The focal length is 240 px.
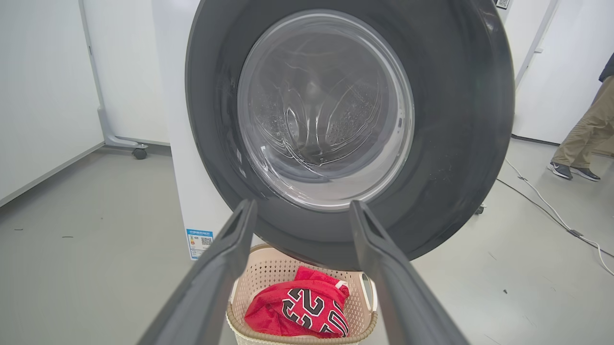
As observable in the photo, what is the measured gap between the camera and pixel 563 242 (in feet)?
3.197

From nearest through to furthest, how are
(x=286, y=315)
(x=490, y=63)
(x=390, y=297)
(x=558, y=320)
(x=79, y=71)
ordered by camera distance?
1. (x=390, y=297)
2. (x=490, y=63)
3. (x=286, y=315)
4. (x=558, y=320)
5. (x=79, y=71)

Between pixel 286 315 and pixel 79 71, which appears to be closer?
pixel 286 315

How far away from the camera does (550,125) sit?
8.405 ft

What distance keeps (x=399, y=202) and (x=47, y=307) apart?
789 mm

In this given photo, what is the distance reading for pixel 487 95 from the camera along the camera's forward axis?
233mm

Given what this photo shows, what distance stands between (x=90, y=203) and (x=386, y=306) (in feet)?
3.650

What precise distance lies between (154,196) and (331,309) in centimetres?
79.6

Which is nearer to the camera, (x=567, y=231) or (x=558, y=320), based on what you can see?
(x=558, y=320)

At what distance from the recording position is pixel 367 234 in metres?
0.091

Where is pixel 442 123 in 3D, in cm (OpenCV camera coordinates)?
(15.7, -5.3, 27.7)

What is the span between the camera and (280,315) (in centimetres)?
50.1

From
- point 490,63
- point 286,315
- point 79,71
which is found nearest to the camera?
point 490,63

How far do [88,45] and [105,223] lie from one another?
0.716m

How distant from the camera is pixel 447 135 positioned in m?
0.276

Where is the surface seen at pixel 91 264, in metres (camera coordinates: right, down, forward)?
(-0.585, 0.259, 0.622)

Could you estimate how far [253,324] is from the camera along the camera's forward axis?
49.9 cm

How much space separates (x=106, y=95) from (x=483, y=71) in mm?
1325

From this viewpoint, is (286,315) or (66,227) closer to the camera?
(286,315)

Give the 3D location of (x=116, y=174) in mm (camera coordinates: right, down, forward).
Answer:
(-833, 26, 1019)

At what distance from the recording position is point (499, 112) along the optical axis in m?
0.231

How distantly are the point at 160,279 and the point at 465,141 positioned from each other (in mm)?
728

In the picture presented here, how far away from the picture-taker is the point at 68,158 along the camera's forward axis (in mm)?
925
